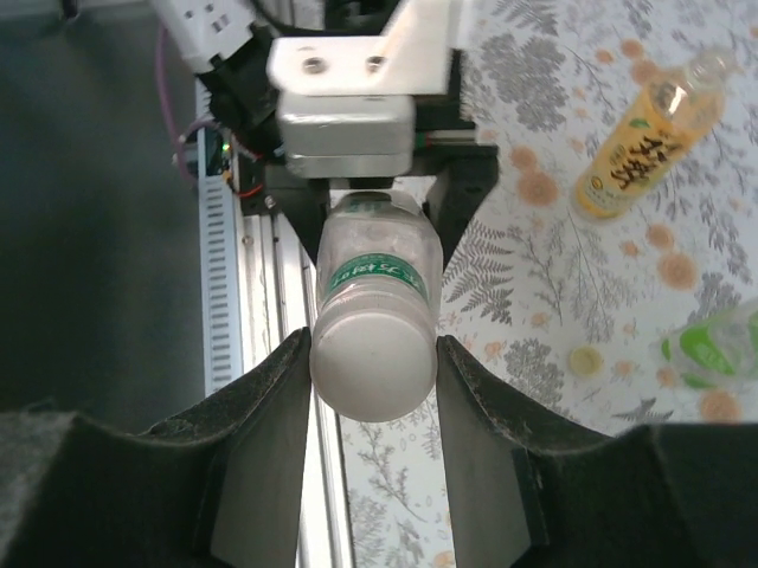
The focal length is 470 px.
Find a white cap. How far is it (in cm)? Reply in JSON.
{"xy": [370, 379], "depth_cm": 13.9}
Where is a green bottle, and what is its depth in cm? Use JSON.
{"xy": [711, 348], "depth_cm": 38.3}
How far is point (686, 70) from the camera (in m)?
0.34
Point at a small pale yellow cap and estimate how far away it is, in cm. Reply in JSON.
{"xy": [583, 359], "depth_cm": 47.3}
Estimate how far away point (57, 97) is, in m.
0.59
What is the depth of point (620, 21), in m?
0.60
